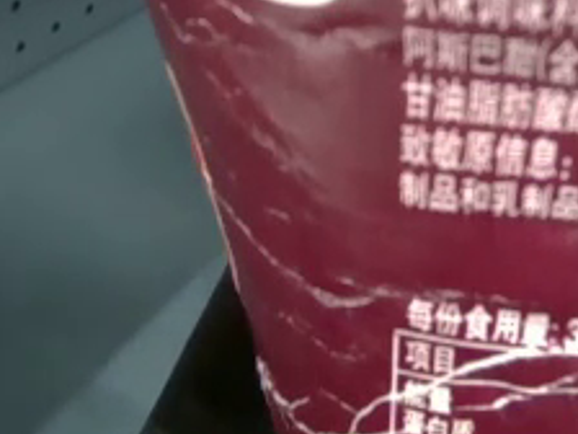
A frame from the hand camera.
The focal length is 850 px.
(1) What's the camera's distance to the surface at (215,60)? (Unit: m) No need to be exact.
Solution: 0.05
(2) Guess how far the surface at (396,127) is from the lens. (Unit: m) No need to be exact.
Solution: 0.05
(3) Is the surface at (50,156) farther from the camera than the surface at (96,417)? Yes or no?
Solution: Yes
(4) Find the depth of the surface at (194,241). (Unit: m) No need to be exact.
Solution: 0.39
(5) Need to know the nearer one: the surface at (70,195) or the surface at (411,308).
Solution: surface at (411,308)
